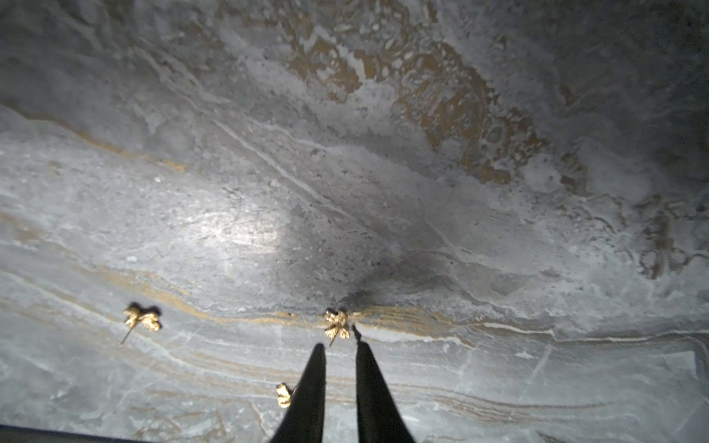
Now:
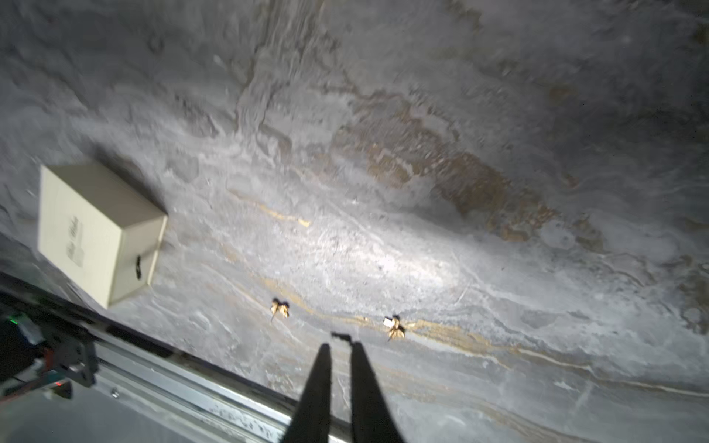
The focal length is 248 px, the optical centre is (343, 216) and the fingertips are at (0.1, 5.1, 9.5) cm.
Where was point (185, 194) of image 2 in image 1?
out of view
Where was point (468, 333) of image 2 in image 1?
[429, 313]
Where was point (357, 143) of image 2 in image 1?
[269, 11]
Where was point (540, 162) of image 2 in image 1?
[537, 68]
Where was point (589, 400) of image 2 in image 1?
[546, 365]
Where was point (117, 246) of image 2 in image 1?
out of view
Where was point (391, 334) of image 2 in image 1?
[330, 333]
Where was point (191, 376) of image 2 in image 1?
out of view
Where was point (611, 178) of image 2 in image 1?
[609, 95]
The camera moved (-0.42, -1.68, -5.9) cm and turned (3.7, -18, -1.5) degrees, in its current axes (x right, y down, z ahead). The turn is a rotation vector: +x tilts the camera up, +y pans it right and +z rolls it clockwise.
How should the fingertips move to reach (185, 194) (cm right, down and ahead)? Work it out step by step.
Match in image 1: out of view, so can't triangulate
Depth ≈ 19.4 cm
Right of the camera = (x − centre x) × depth ÷ focal length = (185 − 343) × 19.4 ÷ 248 = -12.4 cm
Down from the camera = (y − centre y) × depth ÷ focal length = (194 − 216) × 19.4 ÷ 248 = -1.7 cm
From the fingertips = (right, down, depth) − fingertips = (-12.4, -1.7, 19.4) − (0.1, 5.1, 9.5) = (-12.5, -6.8, 9.9) cm
Would closing now pinch that exact spot? no
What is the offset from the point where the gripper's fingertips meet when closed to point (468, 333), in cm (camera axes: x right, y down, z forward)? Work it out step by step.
Match in image 1: (429, 313)
Lens distortion: small
Without the rotation = (429, 313) rotated by (-3.7, 18, 1.5) degrees = (532, 356)
Disparity in x = 532 − 468 = 64 px
Pixels from centre = 532 − 343 = 189 px
Depth = (focal length × move right − pixels from centre × move ahead) ÷ disparity = (248 × (-0.42) − 189 × (-5.9)) ÷ 64 = (-104.16 − (-1115.1)) ÷ 64 = 1010.94 ÷ 64 = 15.8 cm
Right of the camera ≈ 7.9 cm
Down from the camera ≈ 7.0 cm
From the fingertips = (right, down, depth) − fingertips = (7.9, 7.0, 15.8) − (0.1, 5.1, 9.5) = (7.8, 1.9, 6.3) cm
Would closing now pinch that exact spot? no
